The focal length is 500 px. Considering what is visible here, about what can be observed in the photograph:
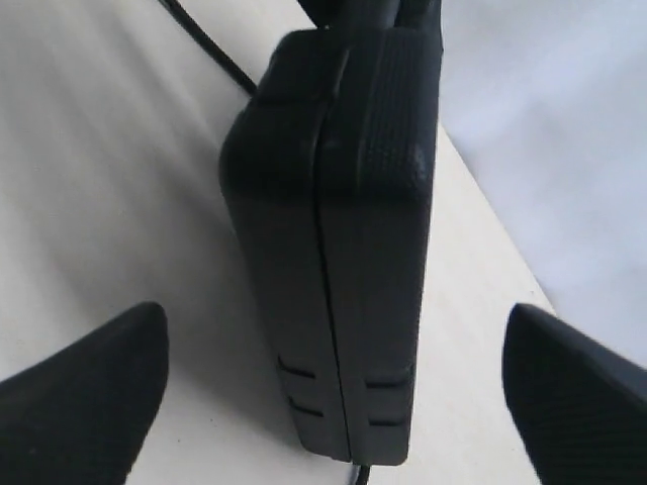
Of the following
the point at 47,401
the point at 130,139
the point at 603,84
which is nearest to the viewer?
the point at 47,401

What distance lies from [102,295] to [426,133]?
0.173 metres

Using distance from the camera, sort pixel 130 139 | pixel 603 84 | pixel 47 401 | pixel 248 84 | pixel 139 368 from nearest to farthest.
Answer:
pixel 47 401 → pixel 139 368 → pixel 130 139 → pixel 248 84 → pixel 603 84

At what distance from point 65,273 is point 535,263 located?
59.9 cm

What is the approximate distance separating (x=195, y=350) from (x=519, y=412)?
18.2 cm

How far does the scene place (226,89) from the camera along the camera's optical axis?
1.202 ft

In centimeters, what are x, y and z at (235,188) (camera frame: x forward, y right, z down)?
(13.6, -2.4, -0.9)

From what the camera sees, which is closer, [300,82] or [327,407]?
[300,82]

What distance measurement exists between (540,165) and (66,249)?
553 millimetres

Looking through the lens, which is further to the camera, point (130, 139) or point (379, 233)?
point (130, 139)

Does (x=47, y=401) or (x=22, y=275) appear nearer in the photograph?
(x=47, y=401)

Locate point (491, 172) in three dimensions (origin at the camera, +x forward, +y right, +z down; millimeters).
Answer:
(650, 220, -66)

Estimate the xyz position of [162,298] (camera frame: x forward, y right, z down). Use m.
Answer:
(0.254, -0.081, 0.038)

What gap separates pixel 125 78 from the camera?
30.1cm

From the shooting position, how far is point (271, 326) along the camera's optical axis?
19.0 centimetres

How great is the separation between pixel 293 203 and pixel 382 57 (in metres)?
0.057

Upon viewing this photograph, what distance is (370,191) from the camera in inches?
5.02

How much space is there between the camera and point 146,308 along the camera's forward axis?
0.110 meters

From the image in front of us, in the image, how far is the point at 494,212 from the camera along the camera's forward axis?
2.196 feet

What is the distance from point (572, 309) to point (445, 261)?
278mm

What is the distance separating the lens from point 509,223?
66.6 cm

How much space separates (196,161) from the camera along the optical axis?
314 millimetres

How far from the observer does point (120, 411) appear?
0.095 m
